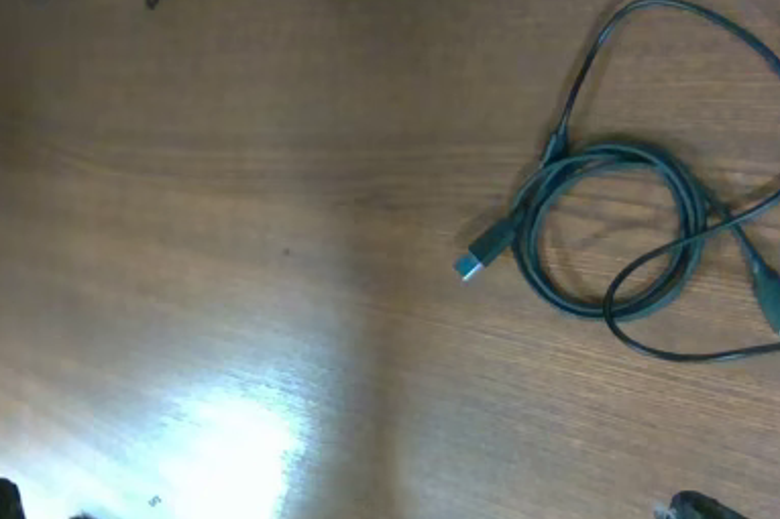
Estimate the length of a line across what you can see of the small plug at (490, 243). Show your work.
Real size: about 3.8 cm
Edges: (459, 272), (512, 225)
Size in the image = sqrt((512 - 459)^2 + (272 - 225)^2) = 71 px
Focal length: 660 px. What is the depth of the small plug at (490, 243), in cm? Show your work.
Depth = focal length * real size / size in the image = 660 * 3.8 / 71 = 35.3 cm
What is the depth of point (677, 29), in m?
0.31
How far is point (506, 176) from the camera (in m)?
0.36
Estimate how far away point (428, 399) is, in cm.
39.8
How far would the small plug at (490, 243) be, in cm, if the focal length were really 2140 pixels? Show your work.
Depth = focal length * real size / size in the image = 2140 * 3.8 / 71 = 114.5 cm
